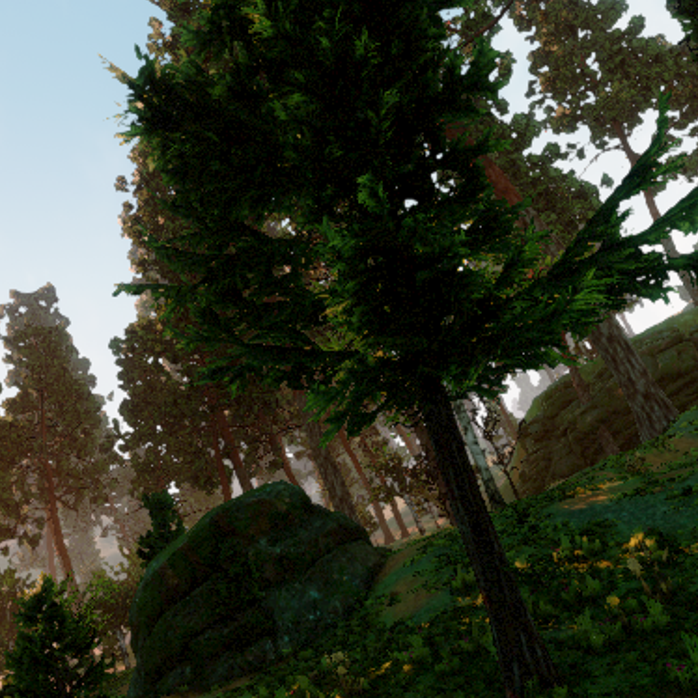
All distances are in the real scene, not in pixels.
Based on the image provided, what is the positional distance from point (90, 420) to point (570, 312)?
5136 centimetres

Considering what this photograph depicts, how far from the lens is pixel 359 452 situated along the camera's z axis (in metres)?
78.5

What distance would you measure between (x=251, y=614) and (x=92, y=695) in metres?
14.4

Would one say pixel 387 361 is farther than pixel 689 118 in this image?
No

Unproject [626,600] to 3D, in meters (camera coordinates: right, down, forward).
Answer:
(4.31, 4.00, 9.53)

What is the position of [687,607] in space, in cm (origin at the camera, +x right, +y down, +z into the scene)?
(484, 379, 882)

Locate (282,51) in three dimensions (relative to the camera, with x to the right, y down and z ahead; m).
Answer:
(-0.68, -2.82, 6.01)

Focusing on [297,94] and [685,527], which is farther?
[685,527]

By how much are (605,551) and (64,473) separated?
46.3 metres

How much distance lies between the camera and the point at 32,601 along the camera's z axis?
9689 millimetres

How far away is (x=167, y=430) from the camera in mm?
43749

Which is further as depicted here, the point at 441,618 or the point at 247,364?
the point at 441,618

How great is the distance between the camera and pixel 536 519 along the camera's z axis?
1577cm

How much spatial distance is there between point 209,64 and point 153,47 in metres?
9.14

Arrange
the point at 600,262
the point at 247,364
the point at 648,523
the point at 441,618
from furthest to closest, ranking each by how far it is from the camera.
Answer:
the point at 648,523
the point at 441,618
the point at 247,364
the point at 600,262

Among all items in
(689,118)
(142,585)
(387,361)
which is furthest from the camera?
(689,118)

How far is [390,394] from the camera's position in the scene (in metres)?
6.66

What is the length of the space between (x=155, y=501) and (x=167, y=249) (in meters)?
14.9

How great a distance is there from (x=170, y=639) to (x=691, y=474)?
46.9 feet

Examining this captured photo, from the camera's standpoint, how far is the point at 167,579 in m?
17.0

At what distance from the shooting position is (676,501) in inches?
514

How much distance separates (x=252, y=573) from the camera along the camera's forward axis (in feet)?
54.5

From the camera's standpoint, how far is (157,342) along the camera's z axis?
3657 cm
